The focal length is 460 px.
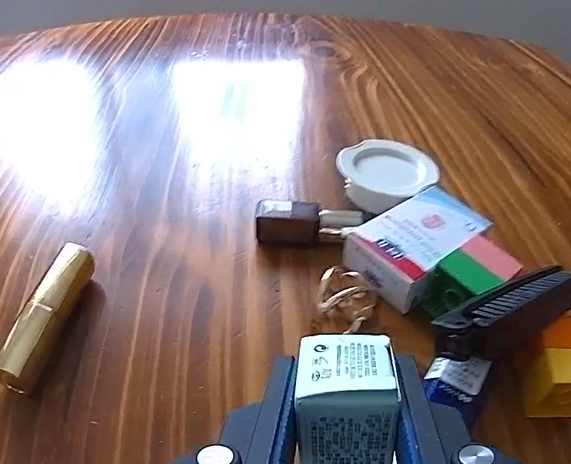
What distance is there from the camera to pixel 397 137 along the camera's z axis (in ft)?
1.218

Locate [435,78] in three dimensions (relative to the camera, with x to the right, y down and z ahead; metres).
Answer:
(0.169, -0.180, 0.491)

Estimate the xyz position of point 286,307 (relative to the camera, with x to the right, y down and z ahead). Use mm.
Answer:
(0, 38, 231)

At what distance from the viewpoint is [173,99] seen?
1.355 feet

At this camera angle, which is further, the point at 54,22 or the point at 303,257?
the point at 54,22

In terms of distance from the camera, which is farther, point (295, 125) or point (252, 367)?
point (295, 125)

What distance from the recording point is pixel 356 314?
216mm

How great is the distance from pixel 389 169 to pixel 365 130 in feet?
0.301

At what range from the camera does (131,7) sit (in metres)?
1.110

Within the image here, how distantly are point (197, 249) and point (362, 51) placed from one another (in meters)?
0.397

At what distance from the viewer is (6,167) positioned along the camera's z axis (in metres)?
0.325

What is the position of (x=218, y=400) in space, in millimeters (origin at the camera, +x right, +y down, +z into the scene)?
(-30, 72, 189)

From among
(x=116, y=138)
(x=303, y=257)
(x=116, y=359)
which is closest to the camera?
(x=116, y=359)

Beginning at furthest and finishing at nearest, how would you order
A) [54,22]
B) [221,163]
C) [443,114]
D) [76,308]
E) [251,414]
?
[54,22] → [443,114] → [221,163] → [76,308] → [251,414]

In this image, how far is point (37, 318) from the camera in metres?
0.192

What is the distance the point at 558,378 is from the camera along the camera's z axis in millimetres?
161

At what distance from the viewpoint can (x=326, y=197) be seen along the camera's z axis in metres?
0.302

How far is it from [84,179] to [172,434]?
208mm

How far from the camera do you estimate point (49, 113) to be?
397 millimetres

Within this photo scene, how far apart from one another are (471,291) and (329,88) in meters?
0.299

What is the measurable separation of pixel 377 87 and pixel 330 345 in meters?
0.393

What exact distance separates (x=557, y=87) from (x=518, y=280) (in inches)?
18.71

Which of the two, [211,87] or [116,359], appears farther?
[211,87]
